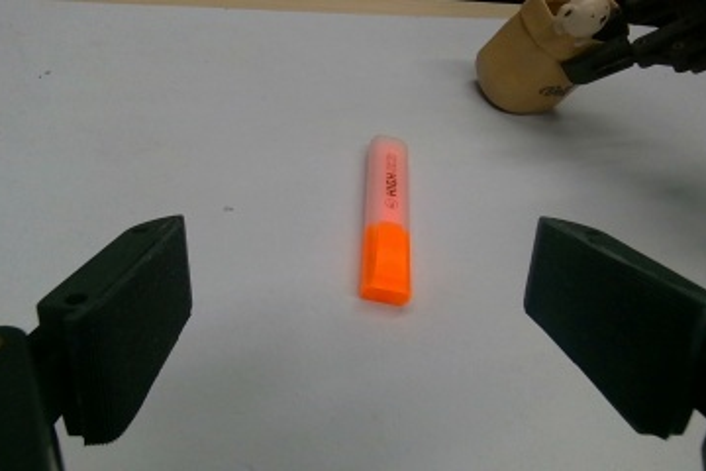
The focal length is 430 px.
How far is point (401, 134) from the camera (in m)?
0.30
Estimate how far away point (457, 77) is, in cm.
37.6
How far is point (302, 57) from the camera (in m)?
0.34
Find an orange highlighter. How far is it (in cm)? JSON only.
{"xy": [385, 261], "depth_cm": 21.0}
